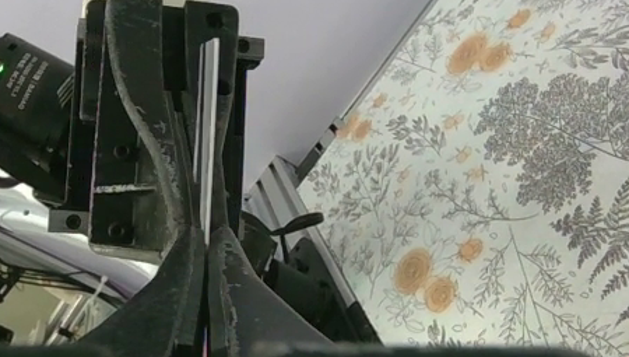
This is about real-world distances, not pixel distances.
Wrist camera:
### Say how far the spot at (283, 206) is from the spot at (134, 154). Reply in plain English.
The actual distance between the spot at (283, 206) and the spot at (134, 154) is close to 526 mm.

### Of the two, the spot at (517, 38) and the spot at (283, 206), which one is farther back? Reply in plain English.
Of the spot at (517, 38) and the spot at (283, 206), the camera is farther from the spot at (283, 206).

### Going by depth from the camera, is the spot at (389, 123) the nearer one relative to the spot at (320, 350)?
No.

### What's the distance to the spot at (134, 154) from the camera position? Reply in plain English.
In camera coordinates, the spot at (134, 154) has a depth of 223 mm.

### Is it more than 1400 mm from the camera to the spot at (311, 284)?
No.

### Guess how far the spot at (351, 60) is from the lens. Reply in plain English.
The spot at (351, 60) is at a depth of 811 mm.

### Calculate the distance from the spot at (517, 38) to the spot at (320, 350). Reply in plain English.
The straight-line distance between the spot at (517, 38) and the spot at (320, 350) is 553 mm.

